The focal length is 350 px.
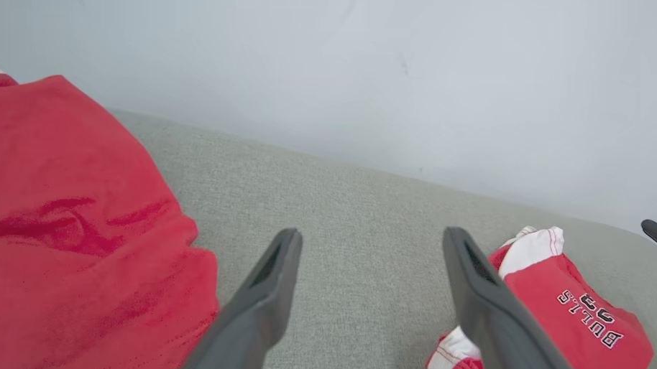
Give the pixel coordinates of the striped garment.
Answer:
(69, 223)

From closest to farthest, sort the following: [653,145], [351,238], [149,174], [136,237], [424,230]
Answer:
[136,237] < [149,174] < [351,238] < [424,230] < [653,145]

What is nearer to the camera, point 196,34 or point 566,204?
point 196,34

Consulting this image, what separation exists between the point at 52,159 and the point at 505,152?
681 mm

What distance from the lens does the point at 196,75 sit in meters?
0.53

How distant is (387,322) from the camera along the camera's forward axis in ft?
0.84

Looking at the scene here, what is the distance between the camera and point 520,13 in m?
0.49

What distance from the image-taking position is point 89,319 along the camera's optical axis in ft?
0.59

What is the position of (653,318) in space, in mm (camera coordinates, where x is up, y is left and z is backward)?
(-164, -395, -382)

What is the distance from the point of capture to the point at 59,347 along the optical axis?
17.2cm

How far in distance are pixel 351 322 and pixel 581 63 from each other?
1.923ft

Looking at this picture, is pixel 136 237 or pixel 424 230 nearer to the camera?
pixel 136 237

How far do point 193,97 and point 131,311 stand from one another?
0.42 meters

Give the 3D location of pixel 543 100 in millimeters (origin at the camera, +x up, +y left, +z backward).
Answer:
(150, -379, -590)

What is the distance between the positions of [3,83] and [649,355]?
20.20 inches

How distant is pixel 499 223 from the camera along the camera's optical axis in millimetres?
420

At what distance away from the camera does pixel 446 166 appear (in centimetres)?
68.4

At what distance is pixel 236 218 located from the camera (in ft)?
0.95
